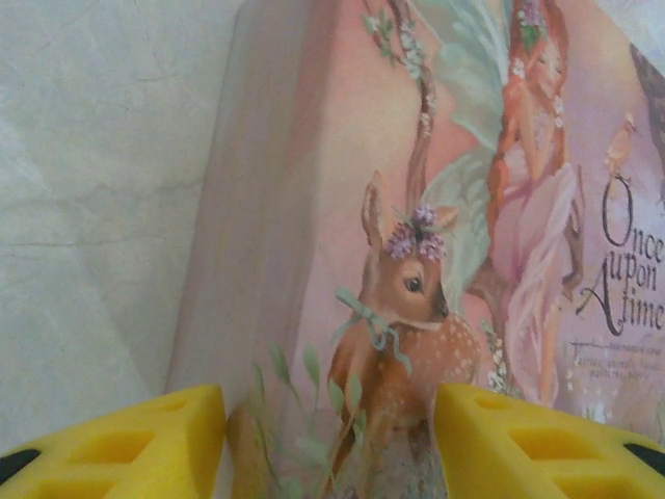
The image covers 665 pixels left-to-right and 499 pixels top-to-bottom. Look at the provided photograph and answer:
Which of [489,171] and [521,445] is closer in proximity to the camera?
[521,445]

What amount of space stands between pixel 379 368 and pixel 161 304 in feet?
0.30

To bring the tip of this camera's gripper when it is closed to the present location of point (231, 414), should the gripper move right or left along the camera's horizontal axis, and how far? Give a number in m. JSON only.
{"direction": "left", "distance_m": 0.022}

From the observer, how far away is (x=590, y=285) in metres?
0.14

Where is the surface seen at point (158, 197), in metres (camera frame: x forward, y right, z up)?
(0.142, -0.059, 0.019)

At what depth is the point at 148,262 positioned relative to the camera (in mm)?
140

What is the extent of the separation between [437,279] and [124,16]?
13.5 cm

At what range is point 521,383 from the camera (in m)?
0.12

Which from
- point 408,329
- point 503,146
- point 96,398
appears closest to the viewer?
point 408,329

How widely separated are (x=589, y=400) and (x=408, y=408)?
0.296 feet

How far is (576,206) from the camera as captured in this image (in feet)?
0.44

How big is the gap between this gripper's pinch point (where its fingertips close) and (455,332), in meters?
0.04

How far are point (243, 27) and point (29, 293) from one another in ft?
0.37

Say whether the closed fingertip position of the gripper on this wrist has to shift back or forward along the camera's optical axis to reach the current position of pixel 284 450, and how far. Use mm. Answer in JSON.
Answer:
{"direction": "back", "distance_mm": 18}

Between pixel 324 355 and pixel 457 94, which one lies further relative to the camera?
pixel 457 94

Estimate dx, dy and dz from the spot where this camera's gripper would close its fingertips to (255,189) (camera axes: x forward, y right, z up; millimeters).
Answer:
(9, -19, 50)

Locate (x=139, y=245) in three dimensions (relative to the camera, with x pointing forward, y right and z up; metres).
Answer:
(0.139, -0.064, 0.002)

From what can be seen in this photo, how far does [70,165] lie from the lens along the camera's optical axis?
0.418ft

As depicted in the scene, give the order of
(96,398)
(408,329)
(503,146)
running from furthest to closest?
(96,398)
(503,146)
(408,329)

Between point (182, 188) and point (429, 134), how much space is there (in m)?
0.09

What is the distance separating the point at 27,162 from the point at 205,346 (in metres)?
0.08

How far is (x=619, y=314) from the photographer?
0.15 m

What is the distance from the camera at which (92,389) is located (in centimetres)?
13.2

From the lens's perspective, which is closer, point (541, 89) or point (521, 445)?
point (521, 445)

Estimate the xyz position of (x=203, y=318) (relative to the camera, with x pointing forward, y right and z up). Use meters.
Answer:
(0.121, -0.037, -0.020)

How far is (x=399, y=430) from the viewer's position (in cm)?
8.9

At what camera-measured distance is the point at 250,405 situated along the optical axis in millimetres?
84
